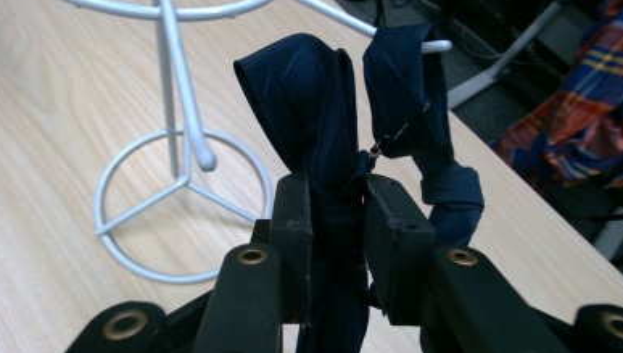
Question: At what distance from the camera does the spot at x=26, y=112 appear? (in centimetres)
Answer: Approximately 28.3 centimetres

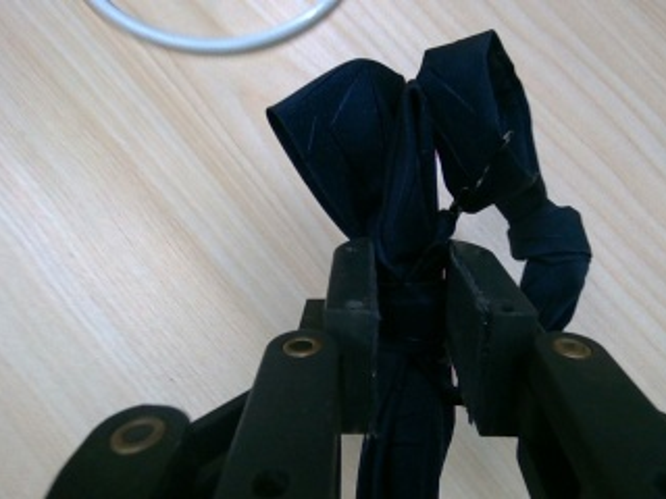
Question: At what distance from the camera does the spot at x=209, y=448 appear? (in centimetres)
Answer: Approximately 6.7 centimetres

